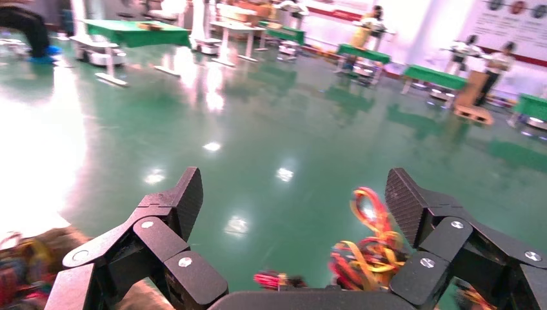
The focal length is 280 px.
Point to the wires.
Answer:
(371,251)

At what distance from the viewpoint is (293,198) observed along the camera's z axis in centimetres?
200.8

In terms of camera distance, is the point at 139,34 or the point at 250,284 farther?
the point at 139,34

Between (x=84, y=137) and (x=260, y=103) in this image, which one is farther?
(x=260, y=103)

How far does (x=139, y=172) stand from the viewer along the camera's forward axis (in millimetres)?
1978

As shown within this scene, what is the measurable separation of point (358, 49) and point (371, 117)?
2.345 m

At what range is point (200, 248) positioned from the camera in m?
1.525

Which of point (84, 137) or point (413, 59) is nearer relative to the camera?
point (84, 137)

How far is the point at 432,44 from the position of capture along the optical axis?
18.708 ft

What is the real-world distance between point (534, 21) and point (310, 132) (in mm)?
5256

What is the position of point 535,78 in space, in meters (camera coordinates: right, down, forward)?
(4.929, -1.512, 5.295)

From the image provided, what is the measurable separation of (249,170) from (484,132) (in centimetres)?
385.3

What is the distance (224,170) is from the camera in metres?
2.160

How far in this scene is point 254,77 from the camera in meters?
4.357

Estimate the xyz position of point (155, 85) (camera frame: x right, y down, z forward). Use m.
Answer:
(-1.455, -0.878, 3.391)

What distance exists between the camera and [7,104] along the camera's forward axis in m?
2.486

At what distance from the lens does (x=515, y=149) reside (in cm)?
375.1

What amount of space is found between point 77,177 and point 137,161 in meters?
0.384
